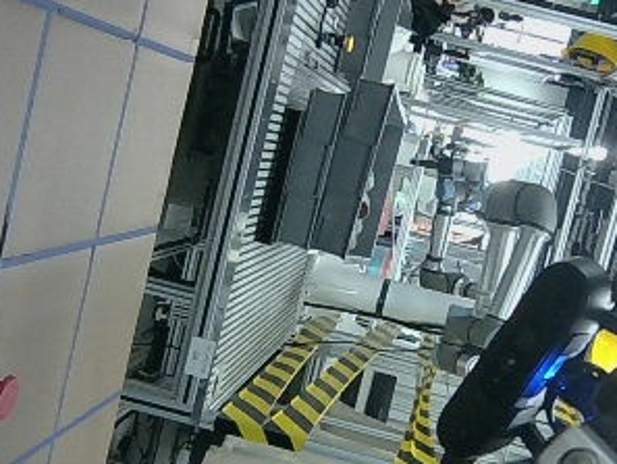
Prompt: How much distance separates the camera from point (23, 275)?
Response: 37.3 inches

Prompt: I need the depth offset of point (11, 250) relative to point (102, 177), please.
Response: -7.3 inches

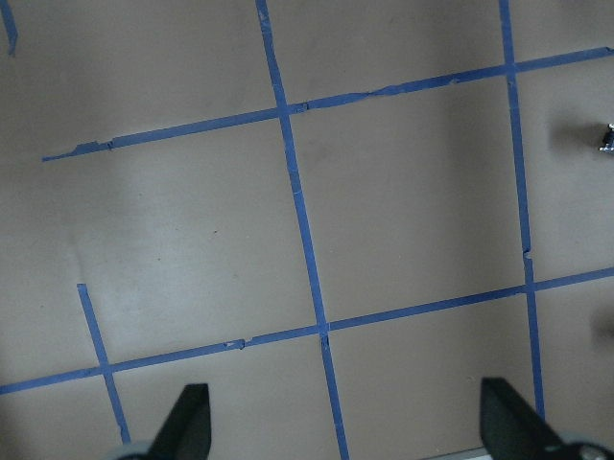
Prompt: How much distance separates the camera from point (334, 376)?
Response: 20.3 inches

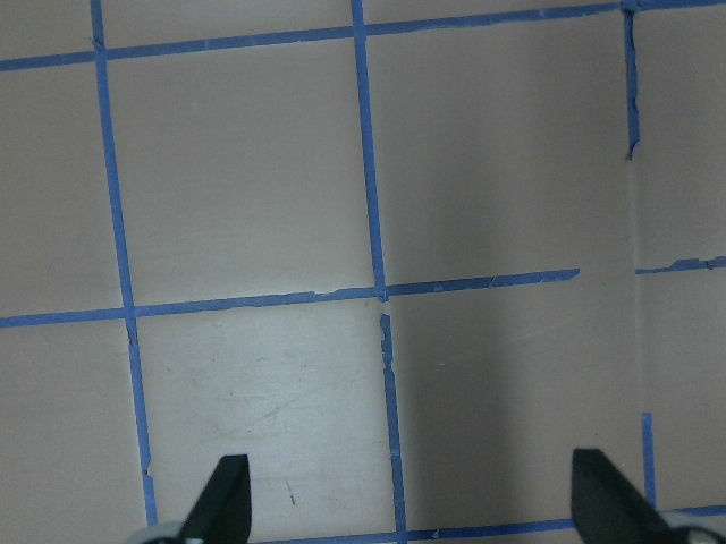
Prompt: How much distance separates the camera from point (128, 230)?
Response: 19.3 inches

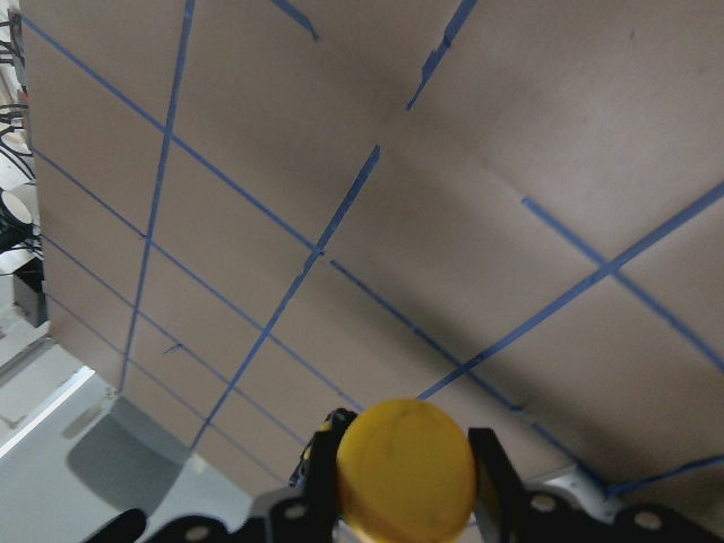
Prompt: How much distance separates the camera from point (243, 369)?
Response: 37.5 inches

